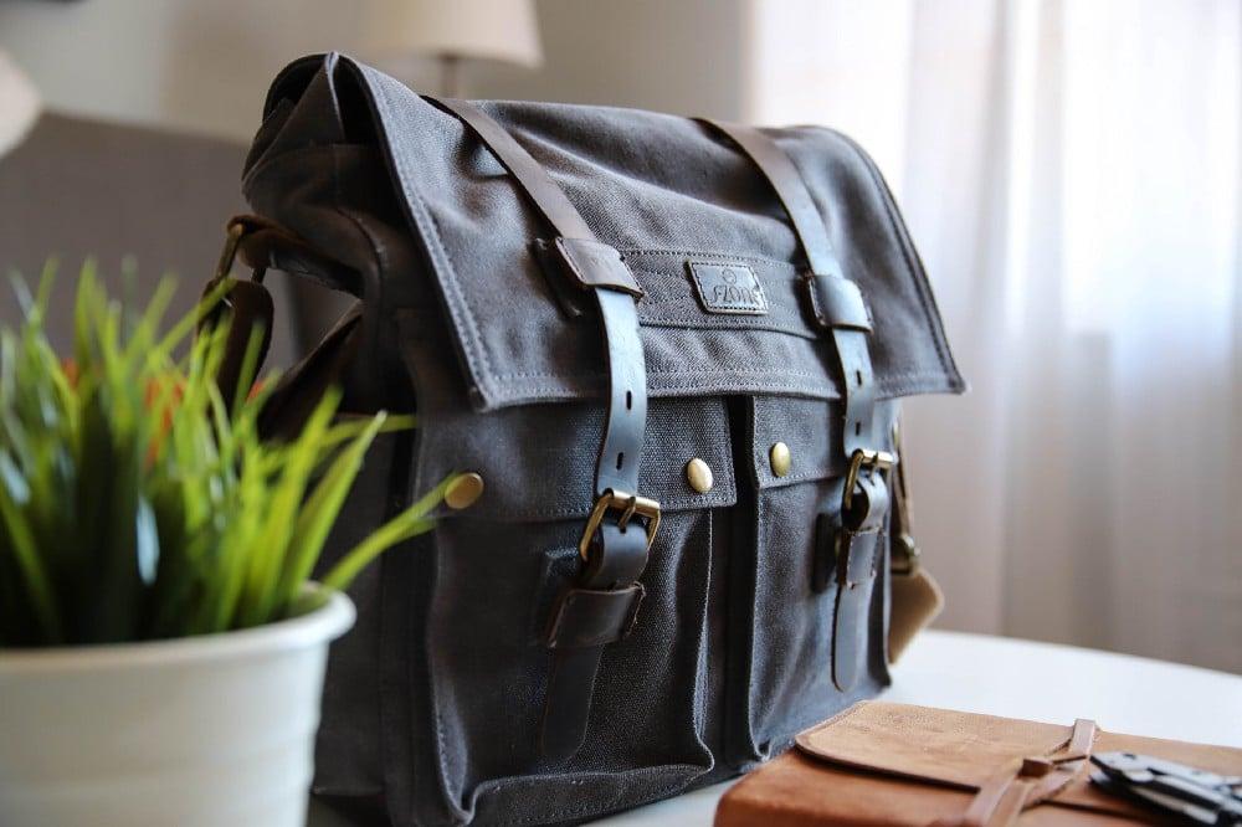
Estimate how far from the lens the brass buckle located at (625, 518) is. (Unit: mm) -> about 842 mm
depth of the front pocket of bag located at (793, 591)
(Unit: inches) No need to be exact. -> about 38 in
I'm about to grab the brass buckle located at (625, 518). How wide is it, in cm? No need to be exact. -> about 3 cm
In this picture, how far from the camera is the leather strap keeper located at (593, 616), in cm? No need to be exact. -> about 83 cm
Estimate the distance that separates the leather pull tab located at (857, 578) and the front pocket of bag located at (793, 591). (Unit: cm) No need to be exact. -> about 5 cm
